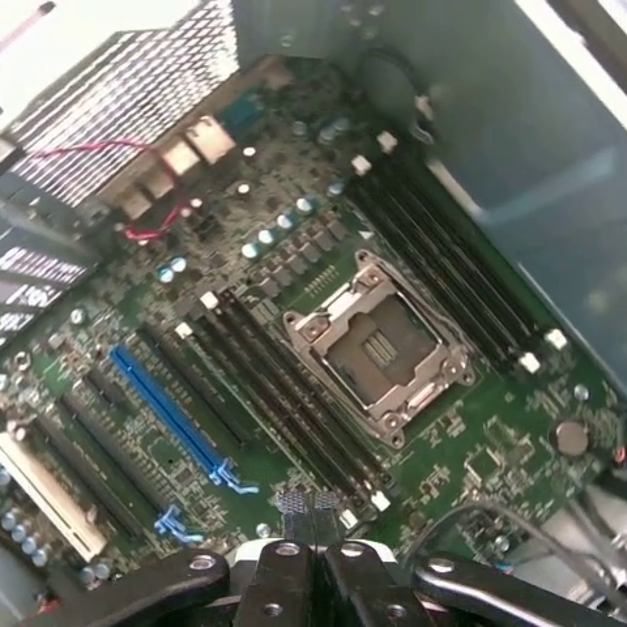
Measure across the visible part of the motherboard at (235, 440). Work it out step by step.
Actual size ≈ 30.6 cm
Opposite edges: (83, 582), (472, 223)
Size in the image = √((472 - 83)² + (582 - 223)²) = 529 px
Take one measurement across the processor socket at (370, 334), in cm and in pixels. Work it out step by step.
Actual size ≈ 8.3 cm
Opposite edges: (335, 294), (430, 402)
Size in the image = √((430 - 335)² + (402 - 294)²) = 144 px
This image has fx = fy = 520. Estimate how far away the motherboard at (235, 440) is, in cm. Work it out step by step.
Depth = focal length × actual size / size in the image = 520 × 30.6 / 529 = 30.1 cm
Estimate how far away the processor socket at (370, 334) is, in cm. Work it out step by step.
Depth = focal length × actual size / size in the image = 520 × 8.3 / 144 = 30.0 cm
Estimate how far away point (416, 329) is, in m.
0.30
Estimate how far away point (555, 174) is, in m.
0.22
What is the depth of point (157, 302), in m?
0.30
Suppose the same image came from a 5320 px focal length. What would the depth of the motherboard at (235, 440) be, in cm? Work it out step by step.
Depth = focal length × actual size / size in the image = 5320 × 30.6 / 529 = 307.7 cm
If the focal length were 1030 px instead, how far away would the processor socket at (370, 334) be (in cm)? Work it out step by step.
Depth = focal length × actual size / size in the image = 1030 × 8.3 / 144 = 59.4 cm
